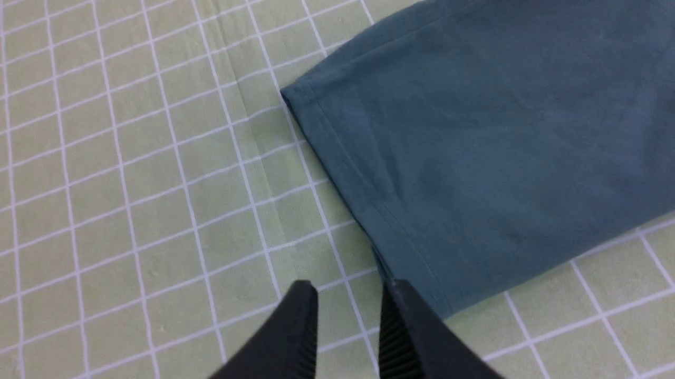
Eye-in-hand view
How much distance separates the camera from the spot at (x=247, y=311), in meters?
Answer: Around 0.327 m.
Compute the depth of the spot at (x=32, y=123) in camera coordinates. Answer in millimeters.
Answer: Around 420 mm.
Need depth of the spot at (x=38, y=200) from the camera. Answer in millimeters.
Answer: Around 388 mm.
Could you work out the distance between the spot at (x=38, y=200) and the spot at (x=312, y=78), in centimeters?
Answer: Around 24.3 cm.
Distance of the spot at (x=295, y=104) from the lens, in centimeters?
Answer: Around 36.3 cm.
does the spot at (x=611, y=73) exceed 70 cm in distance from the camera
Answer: No.
